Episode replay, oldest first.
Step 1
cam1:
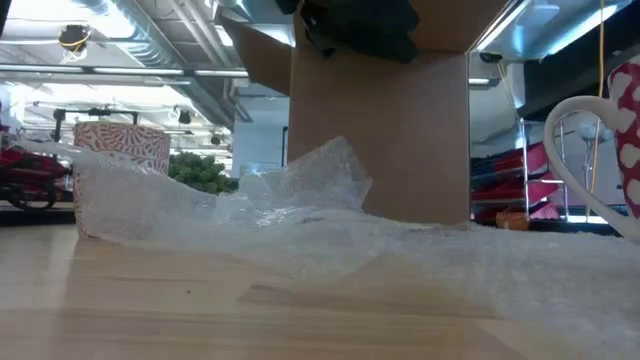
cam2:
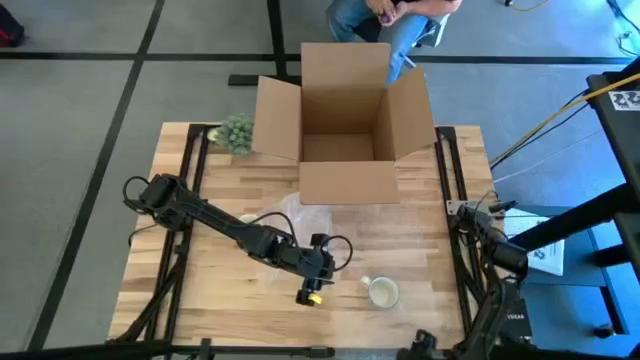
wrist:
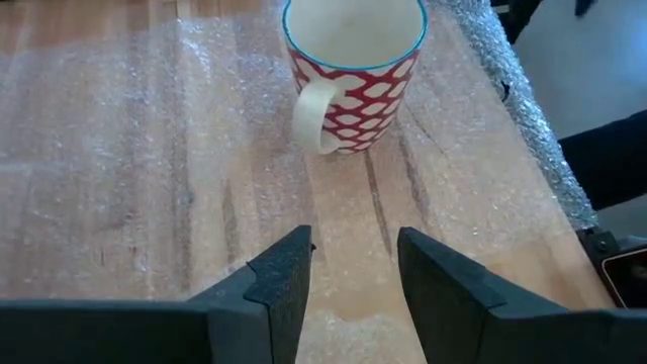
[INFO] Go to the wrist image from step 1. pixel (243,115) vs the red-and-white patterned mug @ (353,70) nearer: red-and-white patterned mug @ (353,70)
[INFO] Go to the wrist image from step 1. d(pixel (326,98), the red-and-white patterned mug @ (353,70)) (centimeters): 2.3
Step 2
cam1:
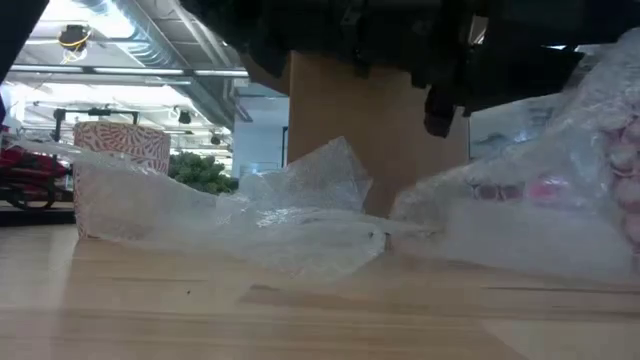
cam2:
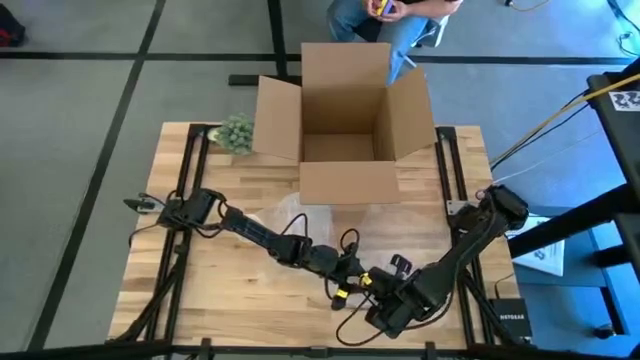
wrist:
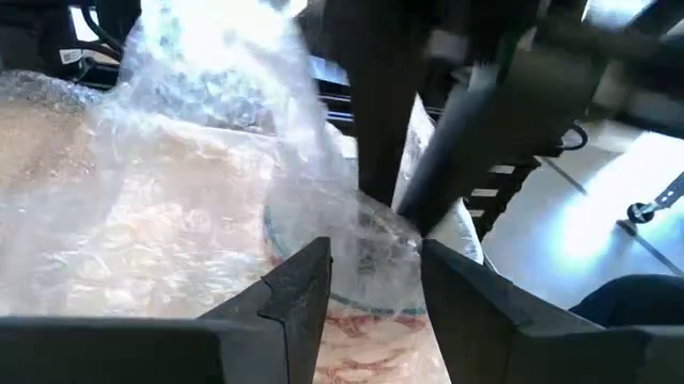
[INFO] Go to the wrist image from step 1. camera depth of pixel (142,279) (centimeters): 23.0
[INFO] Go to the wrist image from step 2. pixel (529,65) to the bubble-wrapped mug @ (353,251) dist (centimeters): 7.5
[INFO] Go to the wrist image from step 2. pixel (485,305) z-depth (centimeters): 6.7
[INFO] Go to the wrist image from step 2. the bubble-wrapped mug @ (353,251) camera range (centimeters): 11.7
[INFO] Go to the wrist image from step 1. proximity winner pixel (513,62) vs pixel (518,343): pixel (518,343)
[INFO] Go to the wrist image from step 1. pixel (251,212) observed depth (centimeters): 25.0
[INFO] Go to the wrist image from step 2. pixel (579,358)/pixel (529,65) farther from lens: pixel (529,65)
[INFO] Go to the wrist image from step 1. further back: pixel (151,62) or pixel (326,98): pixel (151,62)
